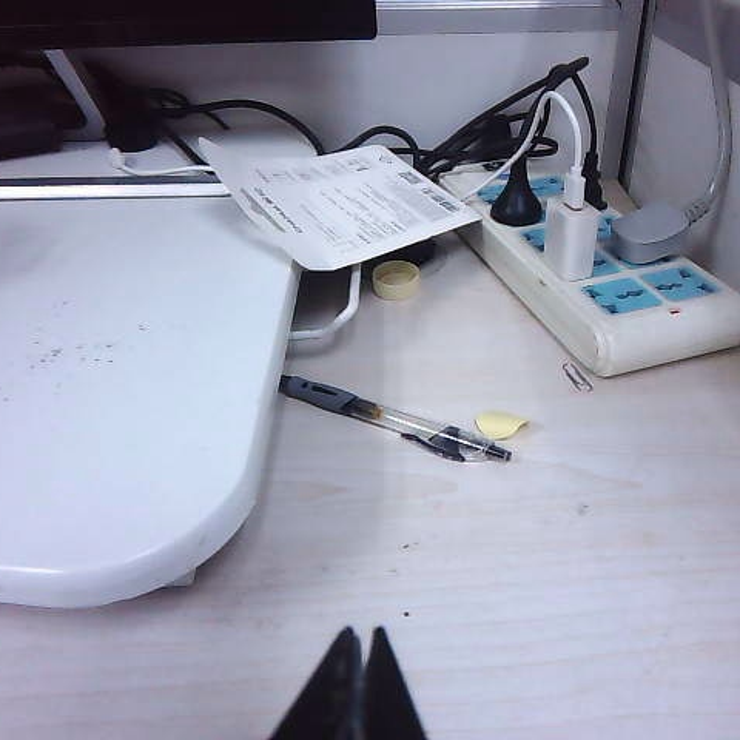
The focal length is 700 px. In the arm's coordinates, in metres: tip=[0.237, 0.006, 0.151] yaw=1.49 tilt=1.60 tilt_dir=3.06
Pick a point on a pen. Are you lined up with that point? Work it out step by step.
Pen: at (390, 421)
Where the gripper would land if it went straight down: below the image
Gap right in the image ~ -0.020 m
Gap up in the image ~ 0.236 m
Image right, in the arm's axes = (cos(yaw), sin(yaw)) = (cos(1.49), sin(1.49)) = (0.081, 0.997)
Image up, in the arm's axes = (-sin(yaw), cos(yaw)) = (-0.997, 0.081)
Move = gap right * image right + gap up * image up = -0.020 * (0.081, 0.997) + 0.236 * (-0.997, 0.081) = (-0.237, -0.001) m
Goal = tip + move = (0.237, 0.006) + (-0.237, -0.001) = (0.000, 0.005) m
Distance to move = sqrt((-0.237)**2 + (-0.001)**2) = 0.237 m
Lined up (within 0.02 m)? 0.237 >= 0.02, so no
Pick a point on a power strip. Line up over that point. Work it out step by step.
Power strip: at (606, 270)
Where the gripper would land if it went straight down: below the image
Gap right in the image ~ 0.108 m
Gap up in the image ~ 0.344 m
Image right, in the arm's axes = (cos(yaw), sin(yaw)) = (cos(1.49), sin(1.49)) = (0.081, 0.997)
Image up, in the arm's axes = (-sin(yaw), cos(yaw)) = (-0.997, 0.081)
Move = gap right * image right + gap up * image up = 0.108 * (0.081, 0.997) + 0.344 * (-0.997, 0.081) = (-0.334, 0.136) m
Goal = tip + move = (0.237, 0.006) + (-0.334, 0.136) = (-0.097, 0.142) m
Distance to move = sqrt((-0.334)**2 + 0.136**2) = 0.361 m
Lined up before moving (within 0.02 m)? 0.361 >= 0.02, so no
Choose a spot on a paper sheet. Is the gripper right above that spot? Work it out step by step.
Paper sheet: at (336, 201)
Where the gripper would land if it went straight down: below the image
Gap right in the image ~ -0.059 m
Gap up in the image ~ 0.366 m
Image right, in the arm's axes = (cos(yaw), sin(yaw)) = (cos(1.49), sin(1.49)) = (0.081, 0.997)
Image up, in the arm's axes = (-sin(yaw), cos(yaw)) = (-0.997, 0.081)
Move = gap right * image right + gap up * image up = -0.059 * (0.081, 0.997) + 0.366 * (-0.997, 0.081) = (-0.370, -0.029) m
Goal = tip + move = (0.237, 0.006) + (-0.370, -0.029) = (-0.133, -0.023) m
Distance to move = sqrt((-0.370)**2 + (-0.029)**2) = 0.371 m
Lined up (within 0.02 m)? 0.371 >= 0.02, so no
